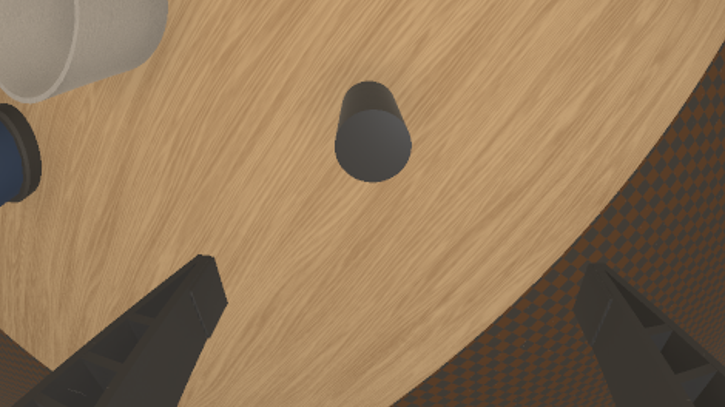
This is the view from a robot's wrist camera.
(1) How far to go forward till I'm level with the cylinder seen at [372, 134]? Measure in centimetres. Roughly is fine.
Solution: roughly 9 centimetres
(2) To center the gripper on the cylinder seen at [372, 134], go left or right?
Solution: left
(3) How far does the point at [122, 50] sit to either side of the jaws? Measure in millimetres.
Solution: left: 161 millimetres
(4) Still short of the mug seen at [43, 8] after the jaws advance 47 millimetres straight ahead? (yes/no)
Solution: yes
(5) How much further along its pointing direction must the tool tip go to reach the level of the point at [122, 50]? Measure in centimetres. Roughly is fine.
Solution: roughly 11 centimetres
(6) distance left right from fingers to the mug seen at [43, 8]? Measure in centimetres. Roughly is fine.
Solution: left: 23 centimetres
